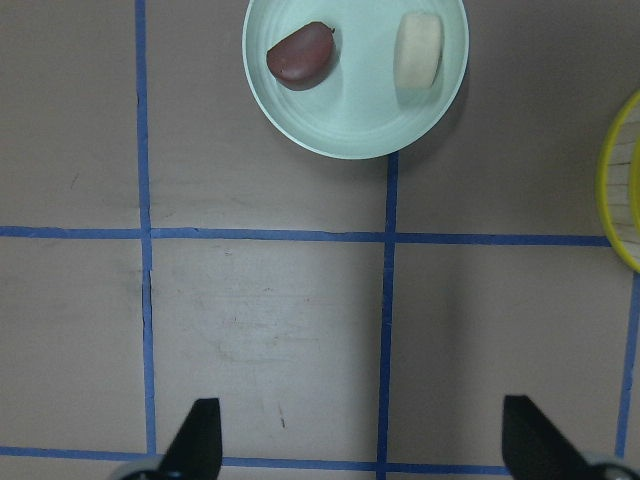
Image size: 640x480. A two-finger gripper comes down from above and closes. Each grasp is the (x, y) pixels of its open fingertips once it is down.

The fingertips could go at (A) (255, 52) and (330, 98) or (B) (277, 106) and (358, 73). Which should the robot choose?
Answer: A

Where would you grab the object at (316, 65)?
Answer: [[287, 31], [323, 94]]

